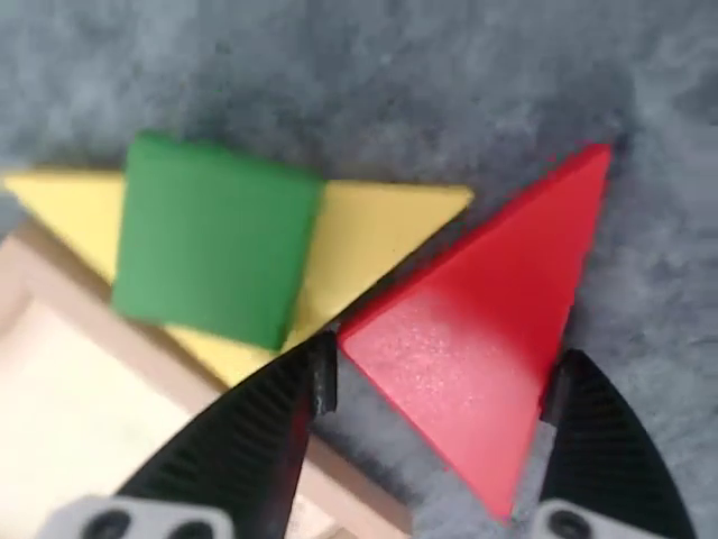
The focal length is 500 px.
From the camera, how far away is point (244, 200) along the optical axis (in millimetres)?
93

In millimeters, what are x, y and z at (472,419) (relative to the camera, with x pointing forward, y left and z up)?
(118, -24, -35)

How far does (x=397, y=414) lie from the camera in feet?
0.431

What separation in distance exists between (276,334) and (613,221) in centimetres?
7.4

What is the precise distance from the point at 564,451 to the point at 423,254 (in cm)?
4.8

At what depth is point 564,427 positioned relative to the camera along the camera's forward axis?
0.312 feet

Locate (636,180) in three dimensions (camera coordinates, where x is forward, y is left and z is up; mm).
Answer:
(103, -54, 18)

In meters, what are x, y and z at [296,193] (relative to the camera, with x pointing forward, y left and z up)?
(0.092, 0.013, 0.014)

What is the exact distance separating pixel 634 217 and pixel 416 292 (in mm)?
48

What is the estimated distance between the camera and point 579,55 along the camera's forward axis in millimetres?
95

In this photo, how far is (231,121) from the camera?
0.106 meters

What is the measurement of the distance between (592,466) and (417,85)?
76 mm

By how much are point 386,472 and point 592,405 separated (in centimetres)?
6.4

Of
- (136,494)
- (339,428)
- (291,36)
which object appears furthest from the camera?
(339,428)

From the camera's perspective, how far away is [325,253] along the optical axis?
0.356ft

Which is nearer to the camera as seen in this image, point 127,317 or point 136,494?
point 136,494

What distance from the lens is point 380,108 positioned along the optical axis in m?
0.102

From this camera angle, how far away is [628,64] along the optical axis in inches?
3.72

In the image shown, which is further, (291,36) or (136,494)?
(291,36)

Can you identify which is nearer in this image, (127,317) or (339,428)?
(127,317)

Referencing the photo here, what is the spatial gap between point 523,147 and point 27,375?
0.136 metres

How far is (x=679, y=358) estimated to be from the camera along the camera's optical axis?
0.118 m

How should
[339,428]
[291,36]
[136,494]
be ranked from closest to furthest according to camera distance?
[136,494] → [291,36] → [339,428]
